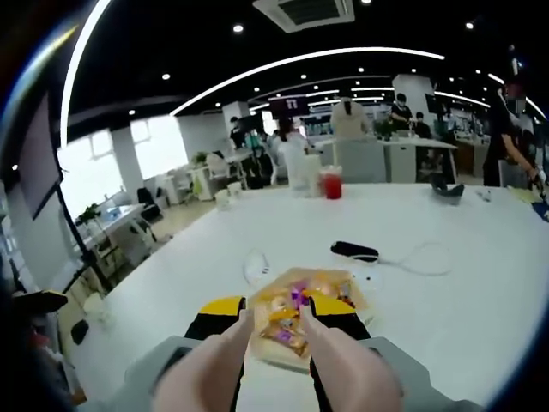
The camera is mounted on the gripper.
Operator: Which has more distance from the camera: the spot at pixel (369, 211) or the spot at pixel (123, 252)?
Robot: The spot at pixel (123, 252)
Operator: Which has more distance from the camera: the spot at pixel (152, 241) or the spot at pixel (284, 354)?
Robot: The spot at pixel (152, 241)
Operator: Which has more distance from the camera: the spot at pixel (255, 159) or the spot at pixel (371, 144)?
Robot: The spot at pixel (255, 159)
